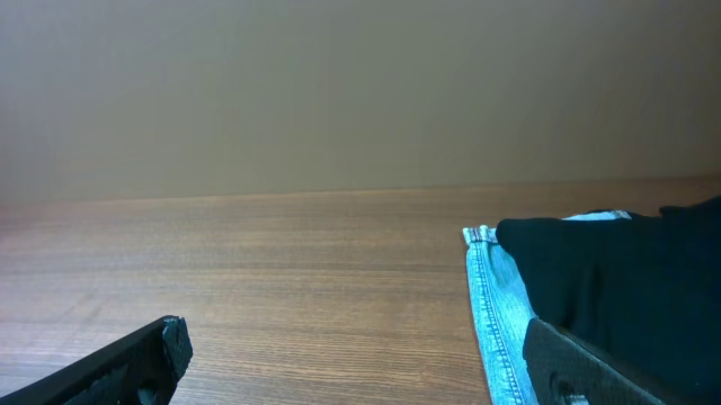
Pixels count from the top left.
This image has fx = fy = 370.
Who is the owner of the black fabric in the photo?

The photo cannot show that.

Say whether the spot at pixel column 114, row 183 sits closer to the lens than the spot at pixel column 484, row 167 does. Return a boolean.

False

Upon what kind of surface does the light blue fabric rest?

On a brown wood-grain surface.

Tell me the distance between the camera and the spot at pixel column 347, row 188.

63.5 cm

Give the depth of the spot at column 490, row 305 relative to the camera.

34.7 cm

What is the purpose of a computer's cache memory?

Cache memory stores frequently used data so that the processor can retrieve it more quickly.

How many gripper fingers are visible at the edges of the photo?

Two gripper fingers.

